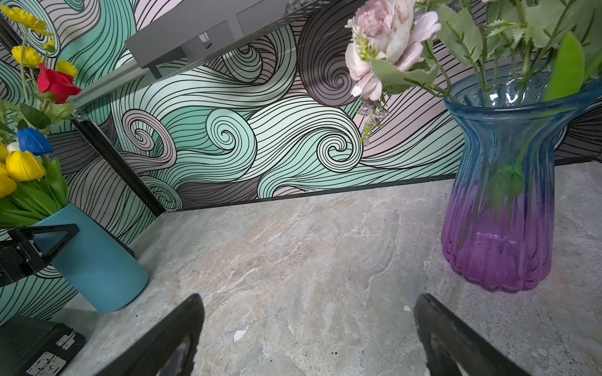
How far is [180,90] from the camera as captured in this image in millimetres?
535

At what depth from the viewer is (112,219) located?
0.68 m

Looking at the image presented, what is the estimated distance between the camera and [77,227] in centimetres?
38.7

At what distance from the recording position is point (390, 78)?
0.521 ft

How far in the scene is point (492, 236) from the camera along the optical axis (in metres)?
0.23

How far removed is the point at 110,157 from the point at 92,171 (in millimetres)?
60

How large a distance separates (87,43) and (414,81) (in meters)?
0.74

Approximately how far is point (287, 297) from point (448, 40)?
38.3cm

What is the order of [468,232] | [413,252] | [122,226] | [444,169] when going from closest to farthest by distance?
[468,232]
[413,252]
[444,169]
[122,226]

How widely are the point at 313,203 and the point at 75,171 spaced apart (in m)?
0.71

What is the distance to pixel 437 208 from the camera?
0.40m

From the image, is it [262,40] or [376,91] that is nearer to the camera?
[376,91]

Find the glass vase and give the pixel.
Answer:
(499,195)

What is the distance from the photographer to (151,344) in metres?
0.07

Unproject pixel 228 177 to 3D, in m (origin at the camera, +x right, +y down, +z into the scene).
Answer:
(-0.244, -0.024, 0.659)

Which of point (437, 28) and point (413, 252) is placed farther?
point (413, 252)

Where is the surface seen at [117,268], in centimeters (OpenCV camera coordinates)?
(-39.2, 16.0, 43.7)

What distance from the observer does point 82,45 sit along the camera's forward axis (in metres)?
0.51
